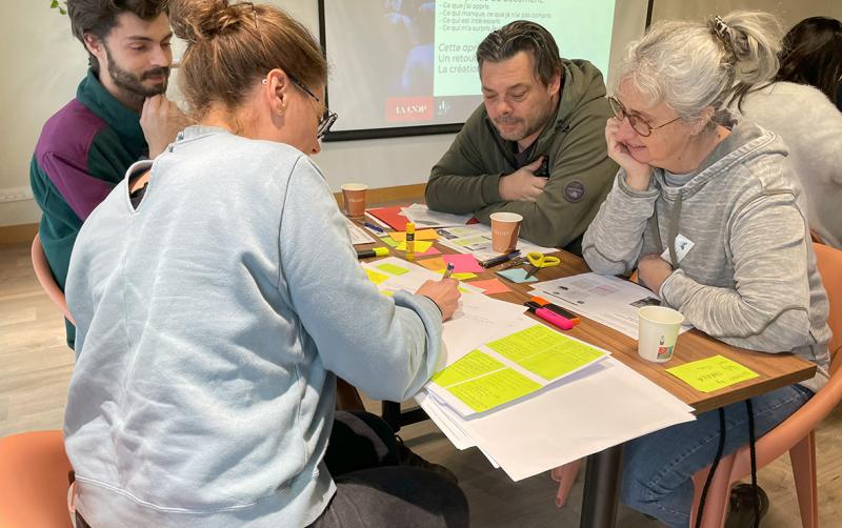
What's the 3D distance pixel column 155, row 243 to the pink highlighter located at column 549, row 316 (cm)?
Roughly 65.2 cm in a straight line.
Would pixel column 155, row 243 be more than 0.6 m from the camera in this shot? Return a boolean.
True
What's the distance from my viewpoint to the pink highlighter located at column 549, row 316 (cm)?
140.5 cm.
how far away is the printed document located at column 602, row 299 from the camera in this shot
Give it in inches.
The camera is 59.1 in from the printed document located at column 602, row 299.
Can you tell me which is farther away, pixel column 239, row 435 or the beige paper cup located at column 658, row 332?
The beige paper cup located at column 658, row 332 is the farther one.
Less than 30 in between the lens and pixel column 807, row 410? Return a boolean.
False
